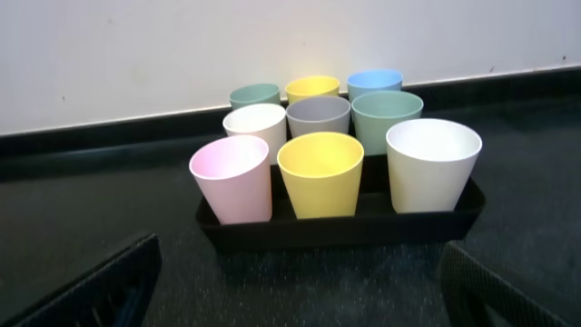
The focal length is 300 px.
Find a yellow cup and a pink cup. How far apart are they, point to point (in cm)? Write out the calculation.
Yellow cup: at (320, 159), depth ≈ 29.3 cm
Pink cup: at (229, 163), depth ≈ 29.5 cm
Offset across the image ≈ 9.1 cm
Depth offset = 29.5 − 29.3 = 0.2 cm
Total distance = √(offset across the image² + depth offset²) = √(9.1² + 0.2²) = 9.1 cm
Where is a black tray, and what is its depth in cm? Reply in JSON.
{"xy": [378, 226], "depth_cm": 26.1}
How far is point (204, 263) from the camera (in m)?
0.289
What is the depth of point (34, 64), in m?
0.464
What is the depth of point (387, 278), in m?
0.249
